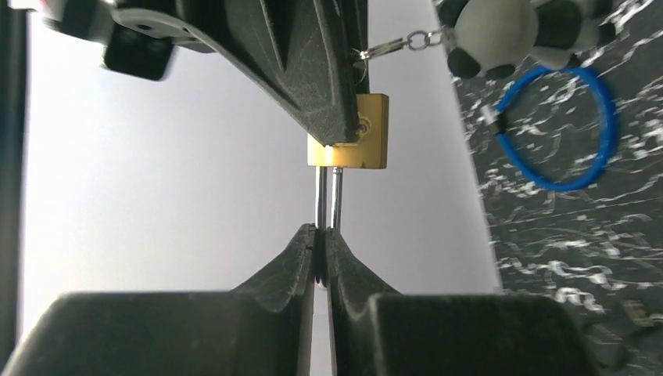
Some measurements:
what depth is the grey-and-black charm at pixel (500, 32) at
3.8 in.
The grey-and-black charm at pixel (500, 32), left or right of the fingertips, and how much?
Right 2.1 in.
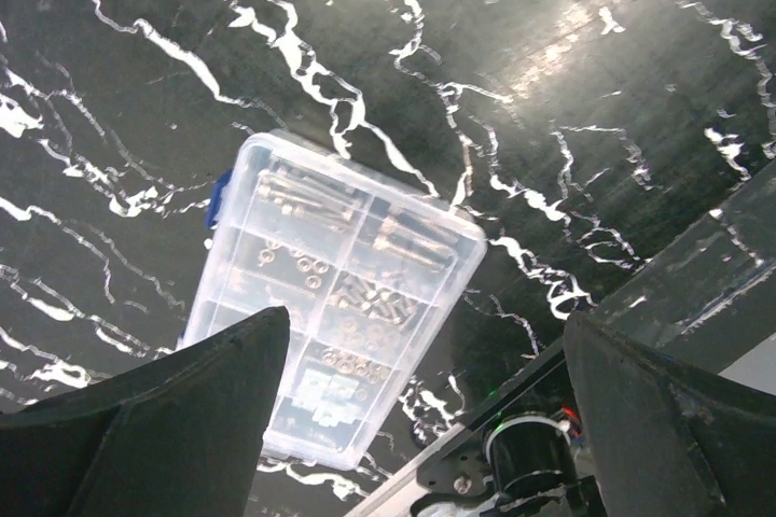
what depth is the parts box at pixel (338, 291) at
10.6 in.
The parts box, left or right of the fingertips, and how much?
Left 2.0 in.
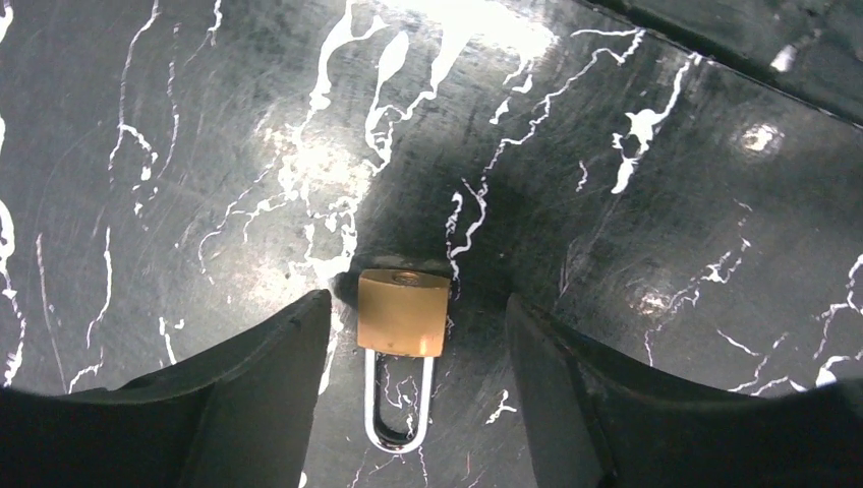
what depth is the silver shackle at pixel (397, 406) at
6.6 in.
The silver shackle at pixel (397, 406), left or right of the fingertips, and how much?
Left 0.3 in.
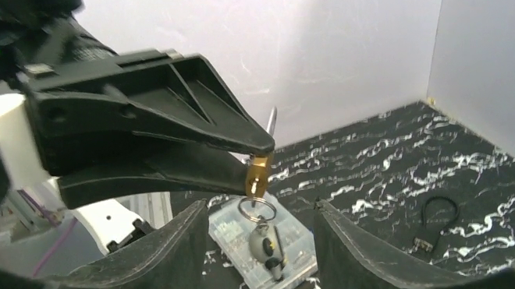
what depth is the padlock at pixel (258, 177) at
7.6 in.
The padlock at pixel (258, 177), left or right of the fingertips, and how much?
Right 0.2 in.
